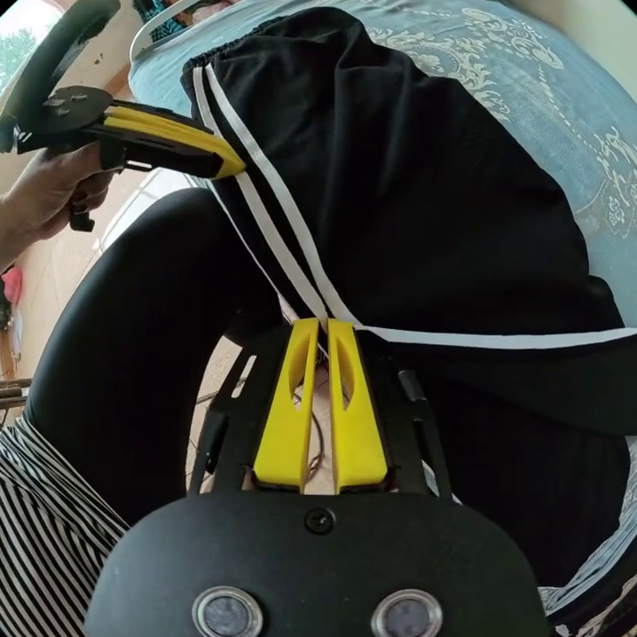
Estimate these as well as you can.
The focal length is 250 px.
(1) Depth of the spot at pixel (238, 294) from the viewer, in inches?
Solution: 10.0
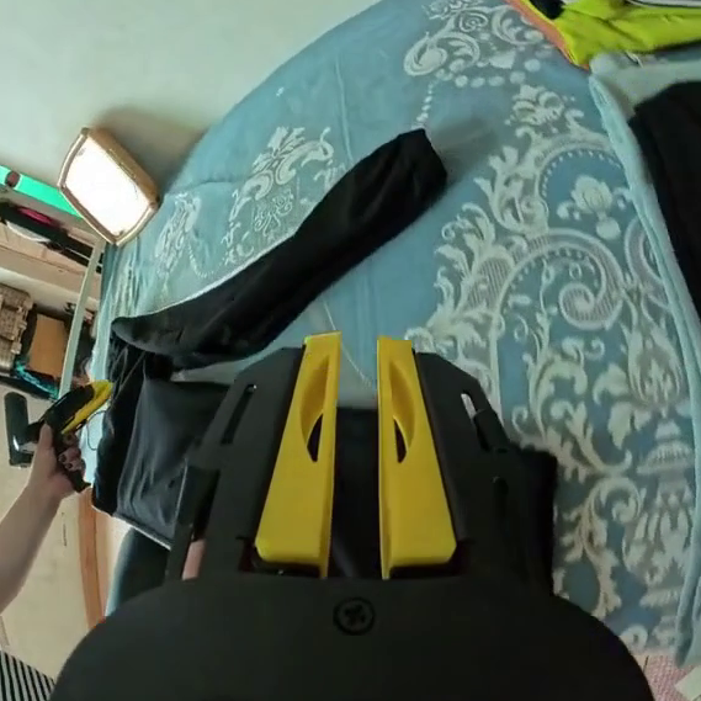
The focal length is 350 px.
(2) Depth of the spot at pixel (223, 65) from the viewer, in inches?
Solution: 22.7
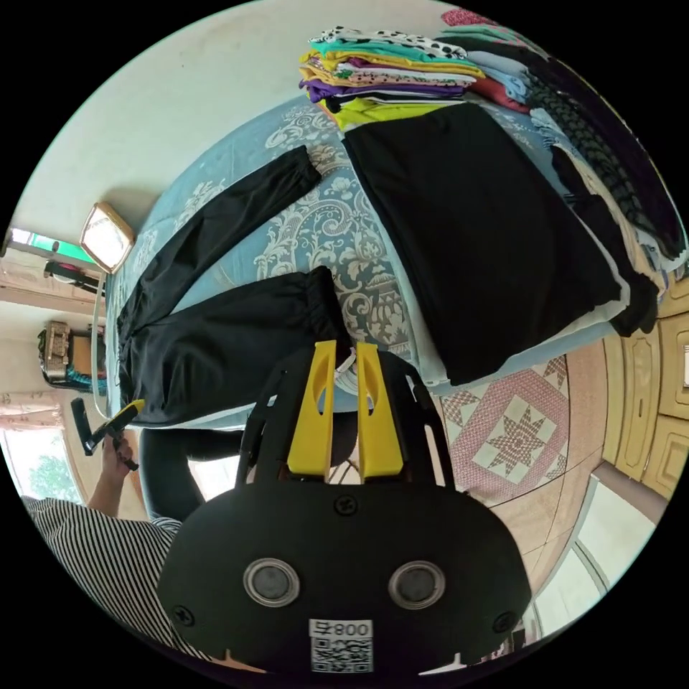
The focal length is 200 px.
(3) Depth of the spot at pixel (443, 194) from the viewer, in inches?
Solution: 6.0
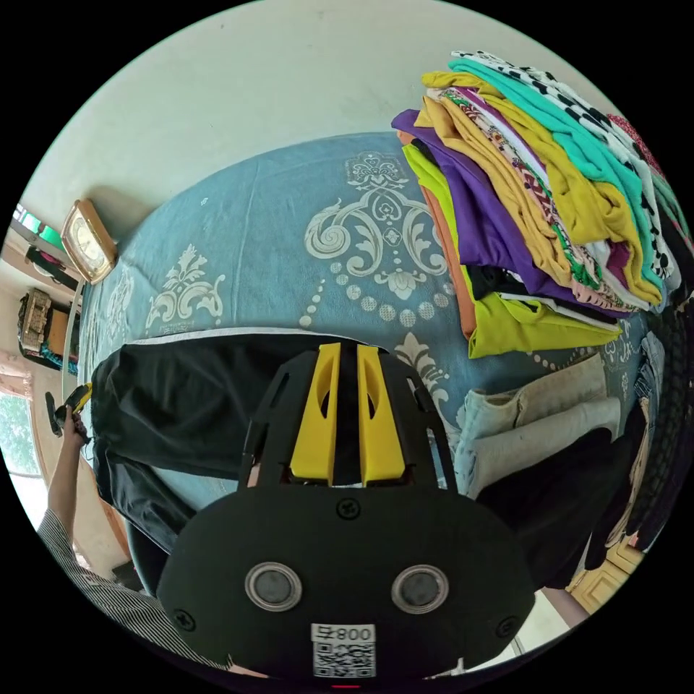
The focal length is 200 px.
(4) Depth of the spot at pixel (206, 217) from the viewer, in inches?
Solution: 10.9
